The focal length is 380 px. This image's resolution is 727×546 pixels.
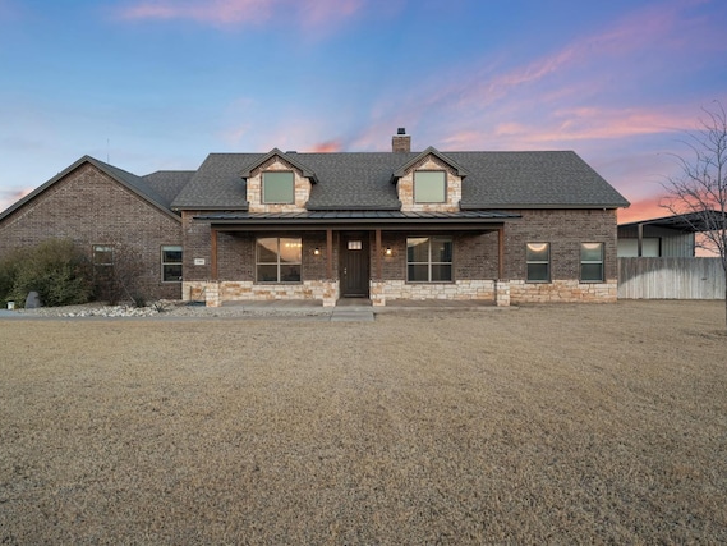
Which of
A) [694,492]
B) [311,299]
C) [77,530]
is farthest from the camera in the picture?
[311,299]

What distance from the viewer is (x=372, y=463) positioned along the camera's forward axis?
294 centimetres

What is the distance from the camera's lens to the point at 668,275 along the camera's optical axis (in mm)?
17144

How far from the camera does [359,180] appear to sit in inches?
659

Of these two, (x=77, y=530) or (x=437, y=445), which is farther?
(x=437, y=445)

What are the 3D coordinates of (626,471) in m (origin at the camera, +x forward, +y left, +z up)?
(2.87, -1.98, -1.49)

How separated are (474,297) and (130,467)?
46.3 ft

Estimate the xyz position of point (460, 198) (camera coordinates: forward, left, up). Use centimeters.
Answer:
(1559, -398, 305)

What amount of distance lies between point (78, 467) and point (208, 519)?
55.5 inches

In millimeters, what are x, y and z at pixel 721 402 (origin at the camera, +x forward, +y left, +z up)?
(4341, -4041, -1460)

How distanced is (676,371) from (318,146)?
2041 centimetres

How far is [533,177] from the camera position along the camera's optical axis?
16.8 metres

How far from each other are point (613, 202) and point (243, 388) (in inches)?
632

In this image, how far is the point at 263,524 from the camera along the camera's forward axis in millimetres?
2204

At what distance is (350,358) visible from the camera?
250 inches

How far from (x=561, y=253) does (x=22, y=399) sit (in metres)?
16.6

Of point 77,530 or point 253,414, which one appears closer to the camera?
point 77,530

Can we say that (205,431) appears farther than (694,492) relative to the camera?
Yes

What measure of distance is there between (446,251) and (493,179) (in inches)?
161

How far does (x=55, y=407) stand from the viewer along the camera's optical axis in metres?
4.10

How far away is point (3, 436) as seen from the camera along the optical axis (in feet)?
11.1

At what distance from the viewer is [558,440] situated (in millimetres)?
3362

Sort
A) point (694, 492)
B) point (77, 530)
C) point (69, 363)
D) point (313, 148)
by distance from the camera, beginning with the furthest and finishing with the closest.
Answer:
1. point (313, 148)
2. point (69, 363)
3. point (694, 492)
4. point (77, 530)
